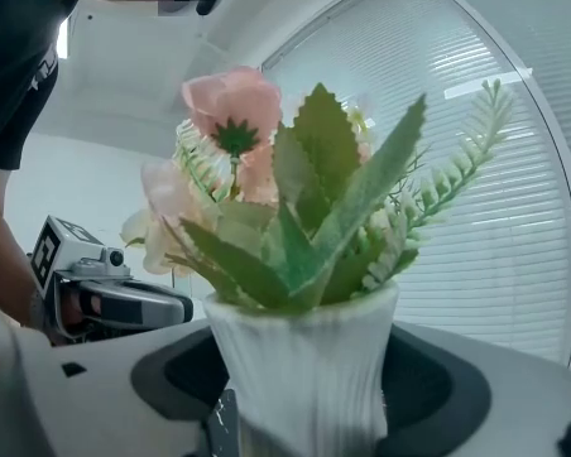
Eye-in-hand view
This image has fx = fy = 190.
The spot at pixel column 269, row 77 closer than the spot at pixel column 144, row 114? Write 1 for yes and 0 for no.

1

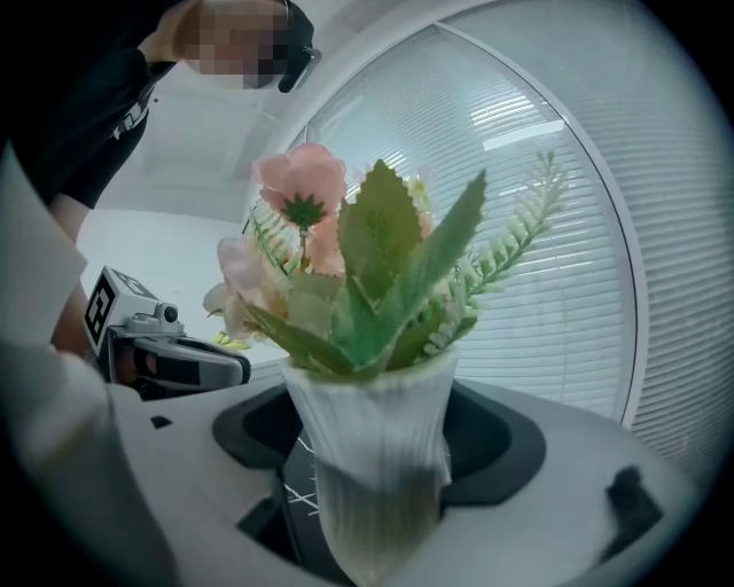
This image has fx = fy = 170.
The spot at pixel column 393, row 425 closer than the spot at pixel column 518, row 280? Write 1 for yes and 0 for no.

1

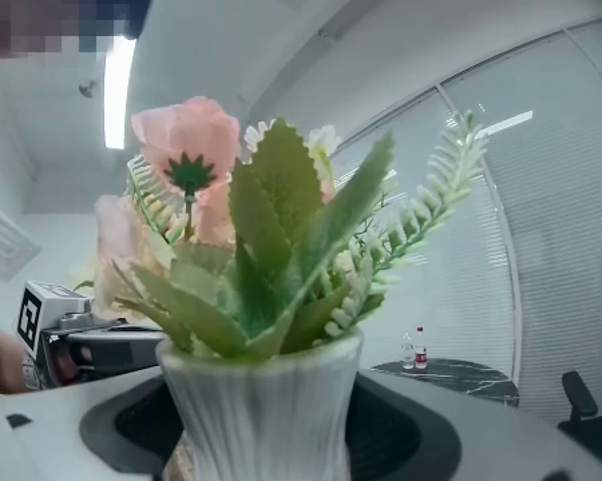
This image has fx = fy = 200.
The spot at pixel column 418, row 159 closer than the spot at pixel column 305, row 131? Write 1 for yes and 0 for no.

1

